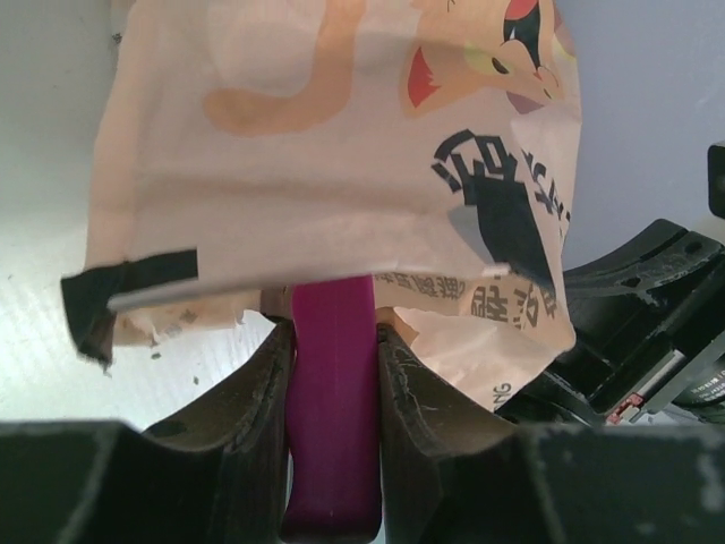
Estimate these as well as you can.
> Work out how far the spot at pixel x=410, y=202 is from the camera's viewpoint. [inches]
6
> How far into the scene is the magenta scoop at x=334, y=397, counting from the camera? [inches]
4
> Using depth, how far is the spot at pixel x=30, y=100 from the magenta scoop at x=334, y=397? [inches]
5
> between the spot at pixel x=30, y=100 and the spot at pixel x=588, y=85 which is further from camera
spot at pixel x=588, y=85
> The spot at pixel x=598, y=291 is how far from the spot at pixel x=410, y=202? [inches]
6
